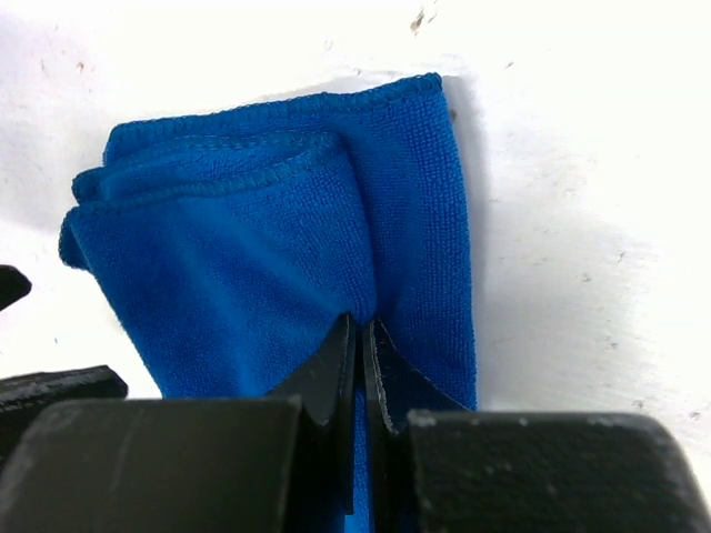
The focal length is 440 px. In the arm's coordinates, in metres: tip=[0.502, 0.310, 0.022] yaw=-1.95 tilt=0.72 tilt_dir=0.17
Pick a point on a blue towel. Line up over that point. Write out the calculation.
Blue towel: pixel (228, 230)
Where the gripper would land: (365, 321)
Error right in the picture ~ -0.042 m
Error up in the picture ~ 0.033 m
Picture right, in the arm's axes = (cos(yaw), sin(yaw)) = (cos(-1.95), sin(-1.95)) = (-0.370, -0.929)
Picture up, in the arm's axes = (-sin(yaw), cos(yaw)) = (0.929, -0.370)
Move = error right * picture right + error up * picture up = -0.042 * (-0.370, -0.929) + 0.033 * (0.929, -0.370) = (0.046, 0.027) m
New position = tip + move = (0.502, 0.310) + (0.046, 0.027) = (0.548, 0.337) m
Distance to move = sqrt(0.046**2 + 0.027**2) = 0.053 m
Lined up before the move (within 0.02 m)? 0.053 >= 0.02, so no
